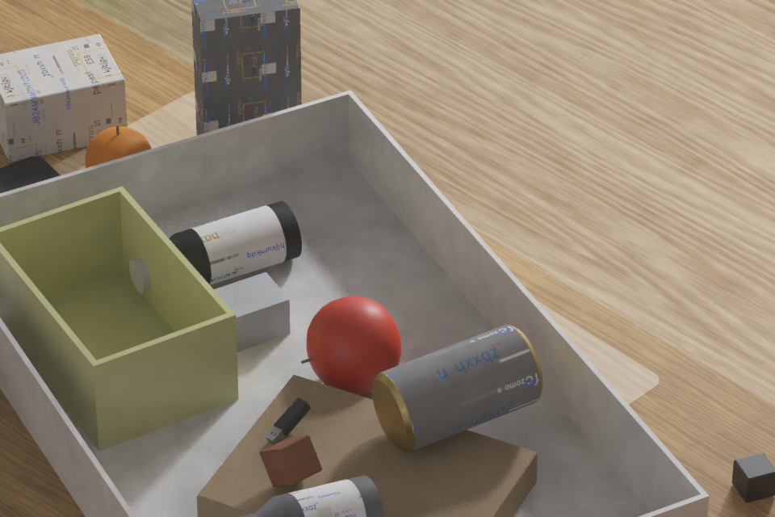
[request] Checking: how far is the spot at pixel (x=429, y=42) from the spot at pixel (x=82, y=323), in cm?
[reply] Approx. 205cm
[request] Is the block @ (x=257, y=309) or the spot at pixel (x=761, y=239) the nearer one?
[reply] The block @ (x=257, y=309)
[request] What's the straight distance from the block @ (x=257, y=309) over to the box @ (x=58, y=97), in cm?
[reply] Approx. 33cm
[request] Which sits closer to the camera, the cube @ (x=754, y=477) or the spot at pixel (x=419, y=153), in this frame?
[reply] The cube @ (x=754, y=477)
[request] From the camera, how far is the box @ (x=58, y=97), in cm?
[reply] Approx. 302cm
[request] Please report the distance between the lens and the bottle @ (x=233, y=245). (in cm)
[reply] Approx. 288cm
